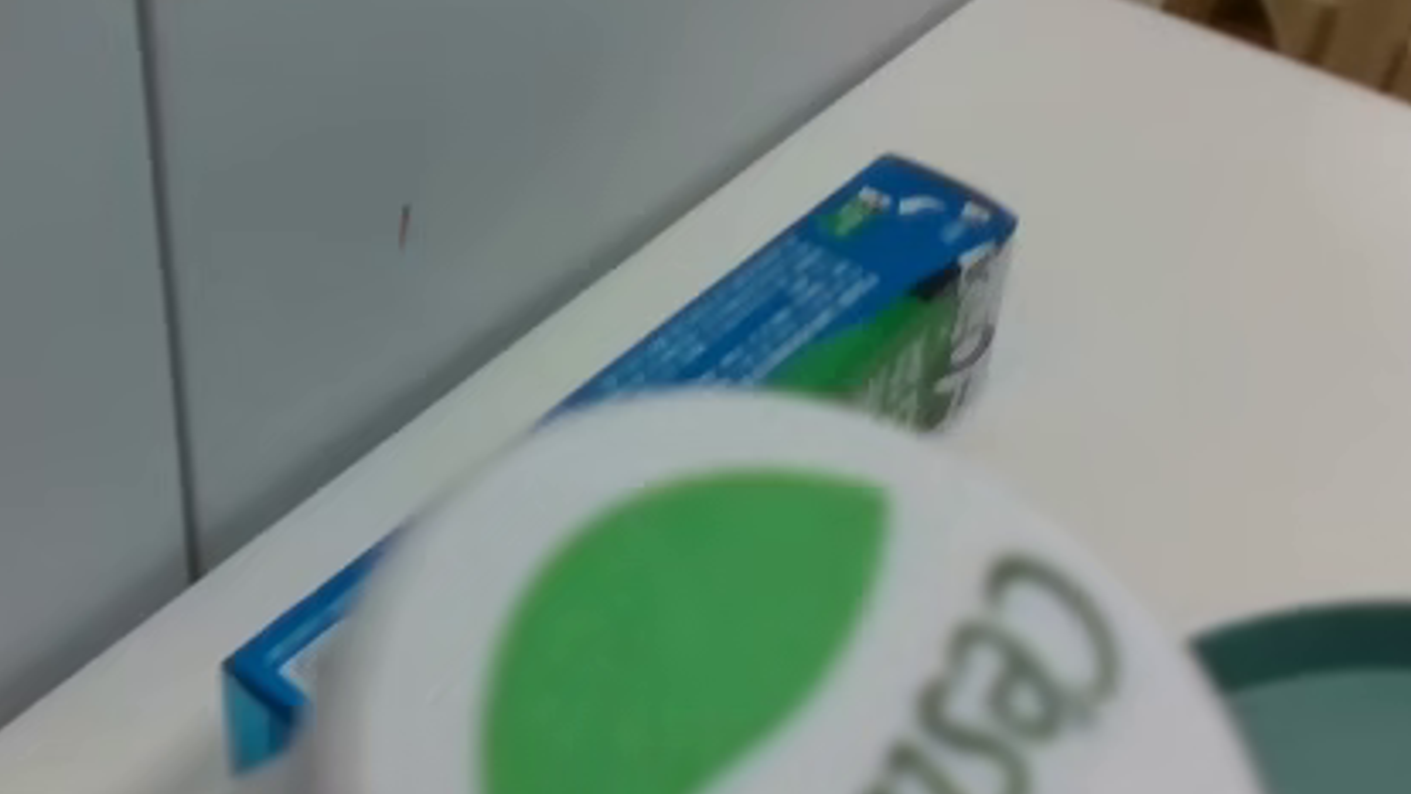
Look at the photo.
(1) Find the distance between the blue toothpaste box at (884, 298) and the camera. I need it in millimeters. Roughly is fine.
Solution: 467 mm
